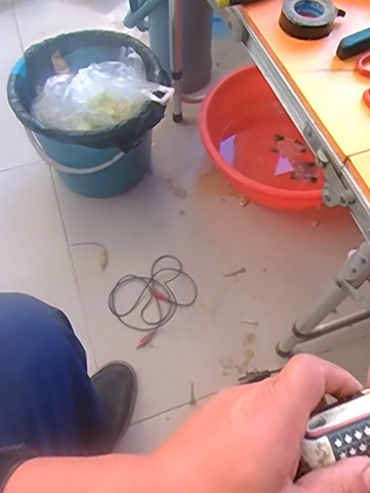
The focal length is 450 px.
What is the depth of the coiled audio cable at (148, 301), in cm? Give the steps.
Opposite edges: (114, 317), (181, 262)
Physical size ~ 16.6 cm
Size in pixels = sqrt((181 - 114)**2 + (317 - 262)**2) = 87 px
Depth = focal length * physical size / size in pixels = 450 * 16.6 / 87 = 85.9 cm
